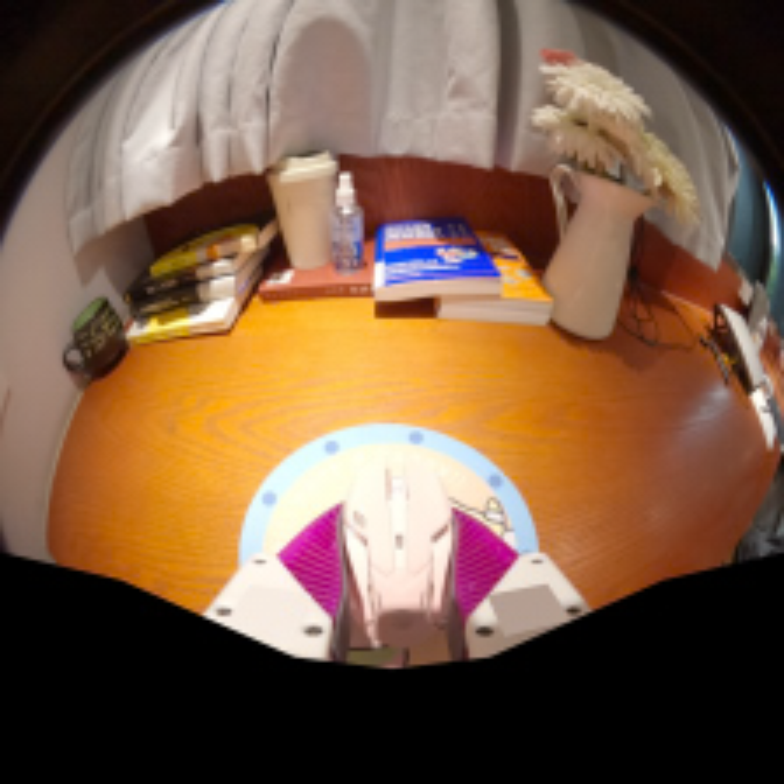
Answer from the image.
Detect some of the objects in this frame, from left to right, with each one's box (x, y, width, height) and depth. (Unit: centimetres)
1. yellow book: [150, 224, 109, 52], 32.7 cm
2. round blue placemat: [238, 424, 301, 140], 19.7 cm
3. red book: [259, 252, 115, 49], 37.8 cm
4. white cup with lid: [266, 154, 70, 116], 29.2 cm
5. clear spray bottle: [332, 172, 32, 101], 32.1 cm
6. blue book: [374, 217, 130, 84], 34.8 cm
7. yellow book: [438, 231, 115, 95], 33.0 cm
8. white pitcher vase: [542, 164, 112, 176], 29.8 cm
9. black cable: [620, 217, 80, 133], 37.8 cm

